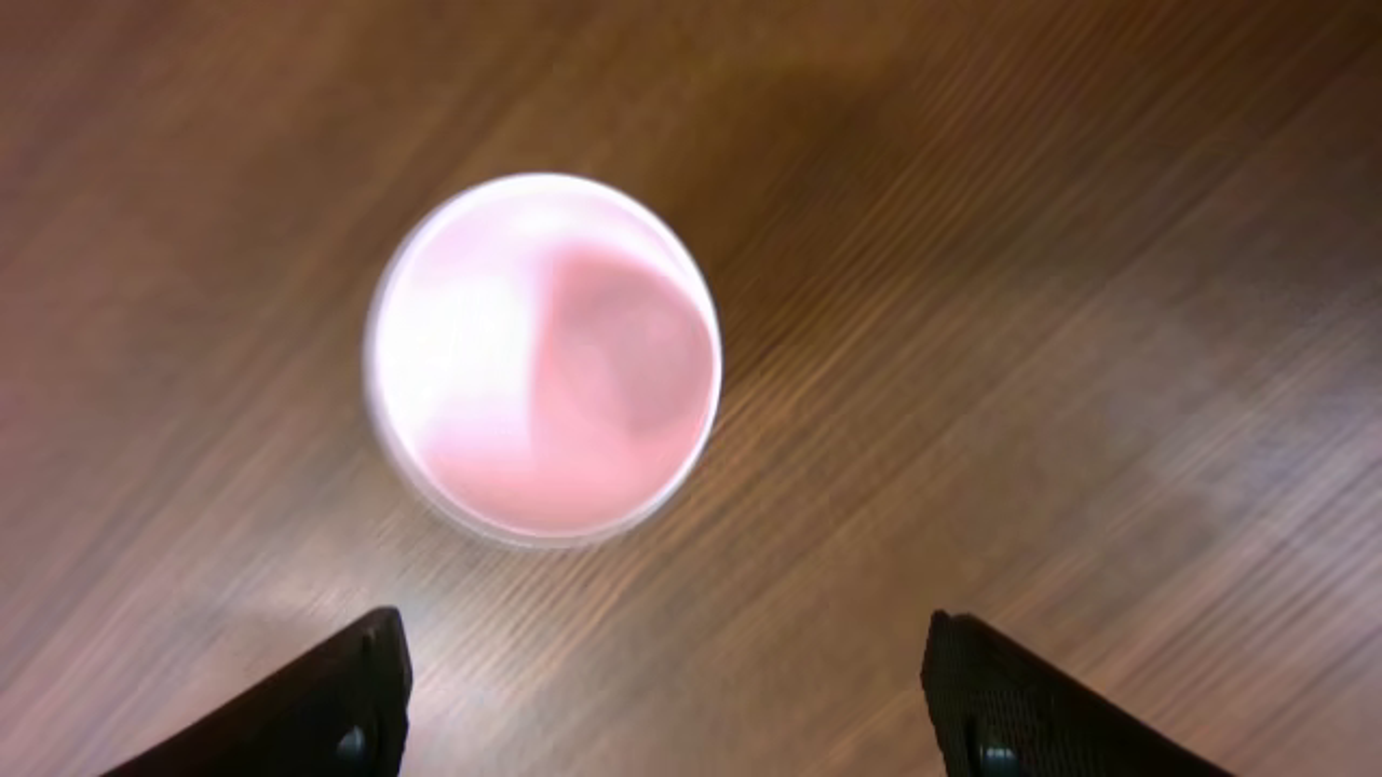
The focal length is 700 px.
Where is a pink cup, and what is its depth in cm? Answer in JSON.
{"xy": [545, 363], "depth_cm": 22.6}
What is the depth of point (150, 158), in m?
0.254
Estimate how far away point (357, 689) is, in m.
0.078
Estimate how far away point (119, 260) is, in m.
0.258
